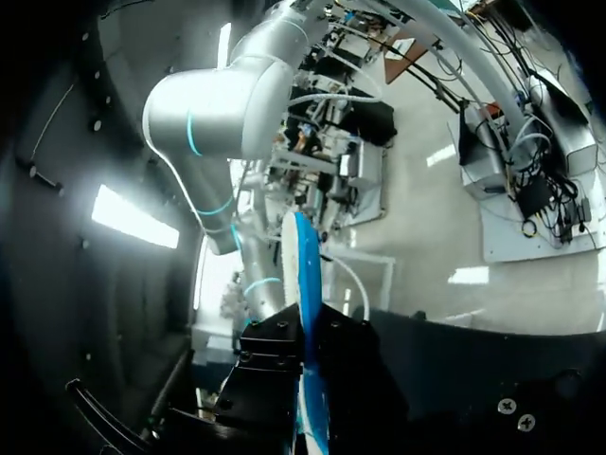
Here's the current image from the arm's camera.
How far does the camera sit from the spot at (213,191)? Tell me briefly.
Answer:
0.32 m.
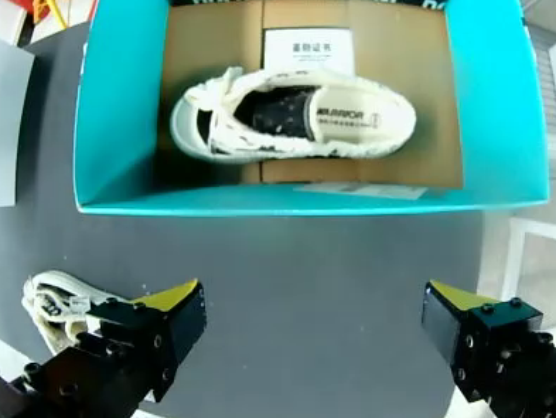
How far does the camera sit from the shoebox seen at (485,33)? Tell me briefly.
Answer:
0.22 m.
